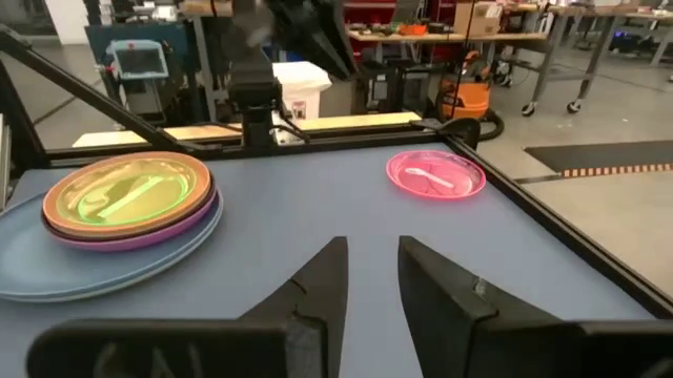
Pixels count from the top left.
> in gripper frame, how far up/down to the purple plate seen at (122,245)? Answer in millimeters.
down 124
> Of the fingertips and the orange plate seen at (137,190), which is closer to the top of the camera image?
the orange plate seen at (137,190)
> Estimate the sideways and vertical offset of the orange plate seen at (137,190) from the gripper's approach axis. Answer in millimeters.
left 270, then down 96
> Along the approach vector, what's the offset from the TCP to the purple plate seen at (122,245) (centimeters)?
21.7
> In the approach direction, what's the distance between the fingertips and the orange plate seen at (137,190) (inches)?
12.1
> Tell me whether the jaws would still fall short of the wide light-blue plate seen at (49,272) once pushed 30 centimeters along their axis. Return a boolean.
false
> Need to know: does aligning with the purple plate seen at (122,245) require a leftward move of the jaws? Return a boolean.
true
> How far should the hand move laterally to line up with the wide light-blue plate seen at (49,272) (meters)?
left 0.306
